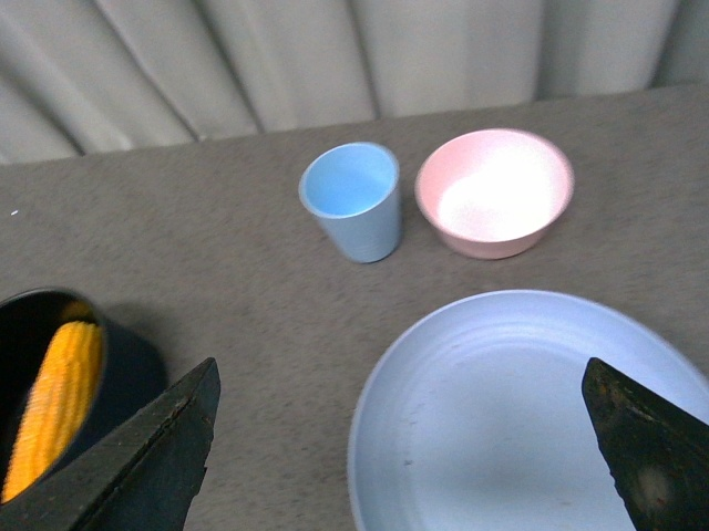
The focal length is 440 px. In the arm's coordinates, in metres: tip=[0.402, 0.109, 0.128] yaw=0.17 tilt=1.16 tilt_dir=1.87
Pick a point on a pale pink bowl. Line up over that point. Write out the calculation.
Pale pink bowl: pixel (493, 187)
Going straight down, the gripper lands at: (463, 505)
Error right in the image ≈ 0.060 m
Error up in the image ≈ 0.254 m
Image right, in the arm's axes = (cos(yaw), sin(yaw)) = (cos(0.17), sin(0.17)) = (0.986, 0.169)
Image up, in the arm's axes = (-sin(yaw), cos(yaw)) = (-0.169, 0.986)
Move = error right × image right + error up × image up = 0.060 × (0.986, 0.169) + 0.254 × (-0.169, 0.986) = (0.016, 0.261) m
Target = tip + move = (0.402, 0.109) + (0.016, 0.261) = (0.418, 0.370) m
Length of the move = √(0.016² + 0.261²) = 0.261 m
Lined up already (within 0.02 m)? 0.261 ≥ 0.02, so no
